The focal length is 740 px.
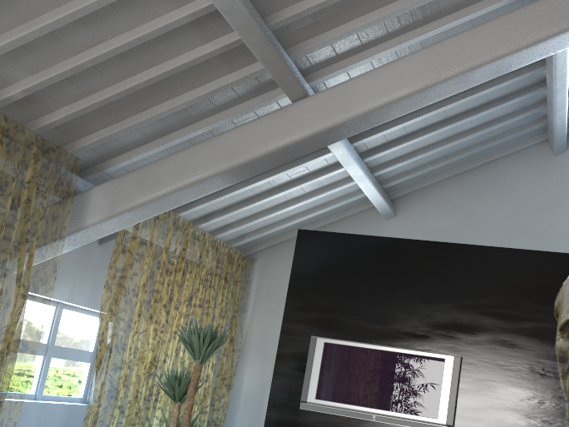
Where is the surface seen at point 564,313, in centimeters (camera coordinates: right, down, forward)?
(230, 82, 590)

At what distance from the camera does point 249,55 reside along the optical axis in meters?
5.28

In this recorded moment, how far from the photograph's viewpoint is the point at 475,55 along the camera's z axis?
200 inches

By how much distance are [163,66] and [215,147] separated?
2.48ft

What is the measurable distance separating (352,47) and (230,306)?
35.0 ft

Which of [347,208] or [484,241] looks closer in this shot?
[484,241]

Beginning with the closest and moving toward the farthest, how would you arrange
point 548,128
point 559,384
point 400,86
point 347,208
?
point 400,86, point 559,384, point 548,128, point 347,208

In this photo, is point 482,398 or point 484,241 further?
point 484,241

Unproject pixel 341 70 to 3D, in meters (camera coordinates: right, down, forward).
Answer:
(0.44, -1.09, 5.64)

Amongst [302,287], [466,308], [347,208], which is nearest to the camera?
[466,308]

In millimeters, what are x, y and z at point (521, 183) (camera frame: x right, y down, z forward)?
(2615, -333, 7999)

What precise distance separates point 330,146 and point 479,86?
1.49 m

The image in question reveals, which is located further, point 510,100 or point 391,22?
point 510,100

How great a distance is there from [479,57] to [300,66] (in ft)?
4.36

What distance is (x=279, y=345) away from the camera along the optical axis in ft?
21.9

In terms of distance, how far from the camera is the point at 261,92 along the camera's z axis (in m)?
5.77

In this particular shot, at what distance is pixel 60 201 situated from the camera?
10633 mm

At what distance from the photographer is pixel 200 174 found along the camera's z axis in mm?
5567

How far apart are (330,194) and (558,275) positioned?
2758 millimetres

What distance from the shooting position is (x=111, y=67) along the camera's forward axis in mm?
5024

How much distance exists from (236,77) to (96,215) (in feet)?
5.01

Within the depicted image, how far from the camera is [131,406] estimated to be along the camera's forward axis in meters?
16.5

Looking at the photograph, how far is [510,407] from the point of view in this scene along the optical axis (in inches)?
230
